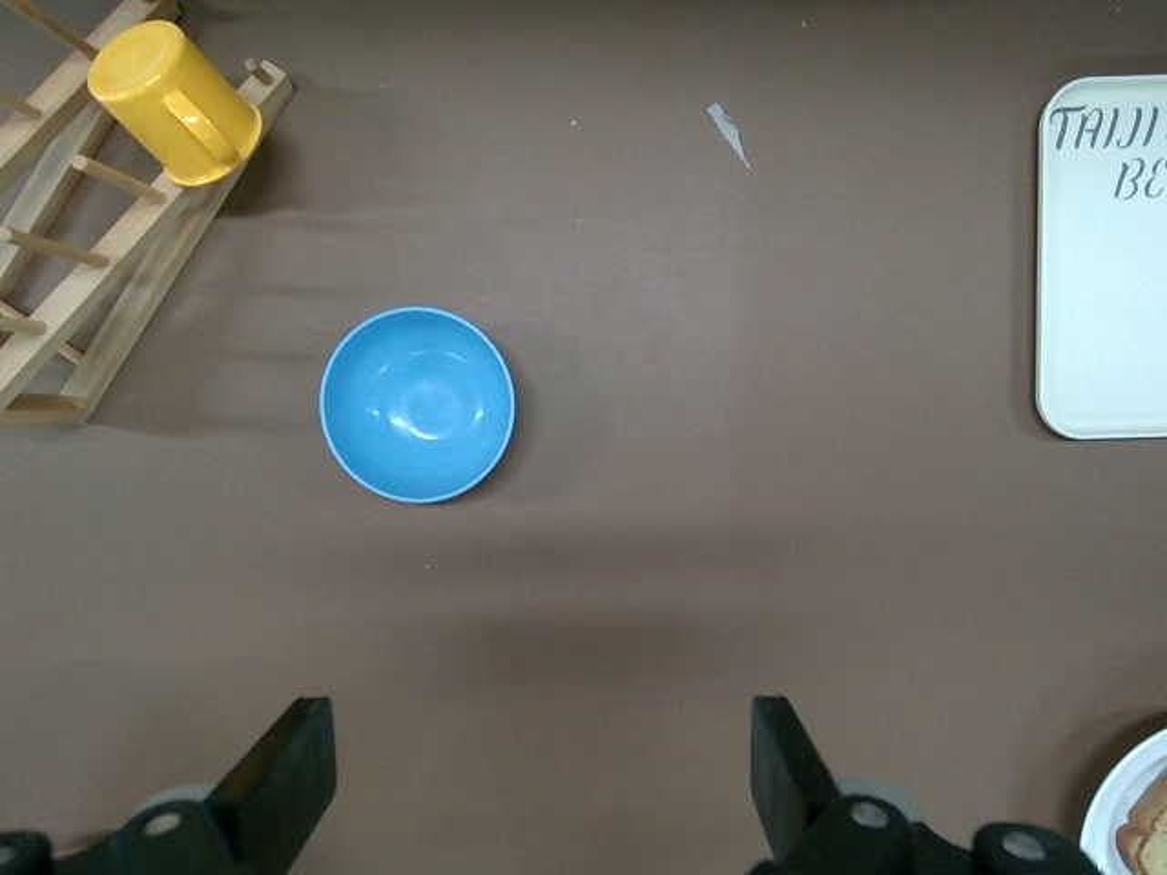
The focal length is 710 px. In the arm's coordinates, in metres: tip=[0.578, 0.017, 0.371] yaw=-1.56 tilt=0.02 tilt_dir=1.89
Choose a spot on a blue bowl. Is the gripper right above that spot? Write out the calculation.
Blue bowl: pixel (414, 387)
Going straight down, the gripper lands at: (584, 481)
Offset right in the picture ≈ -0.124 m
Offset up in the picture ≈ 0.074 m
Picture right, in the arm's axes = (cos(yaw), sin(yaw)) = (cos(-1.56), sin(-1.56)) = (0.011, -1.000)
Picture up, in the arm's axes = (-sin(yaw), cos(yaw)) = (1.000, 0.011)
Move = offset right * picture right + offset up * picture up = -0.124 * (0.011, -1.000) + 0.074 * (1.000, 0.011) = (0.073, 0.125) m
Goal = tip + move = (0.578, 0.017) + (0.073, 0.125) = (0.651, 0.142) m
Length of the move = sqrt(0.073^2 + 0.125^2) = 0.145 m
Lined up (within 0.02 m)? 0.145 >= 0.02, so no
